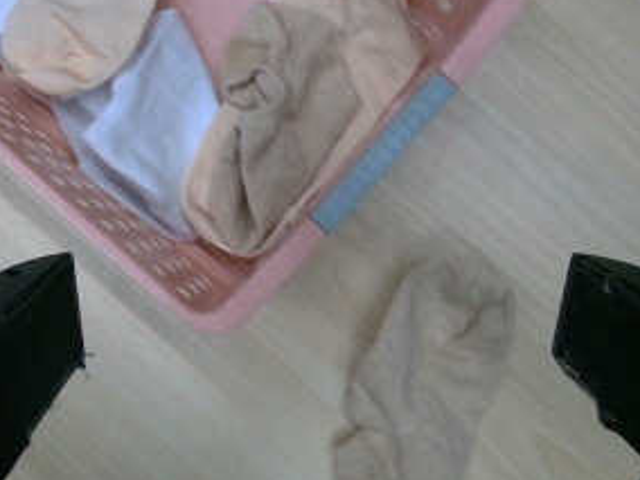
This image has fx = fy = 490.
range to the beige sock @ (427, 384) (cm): 28
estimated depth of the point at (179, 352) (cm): 28
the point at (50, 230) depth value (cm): 27
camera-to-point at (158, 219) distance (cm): 26
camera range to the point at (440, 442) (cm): 28
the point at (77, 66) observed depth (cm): 25
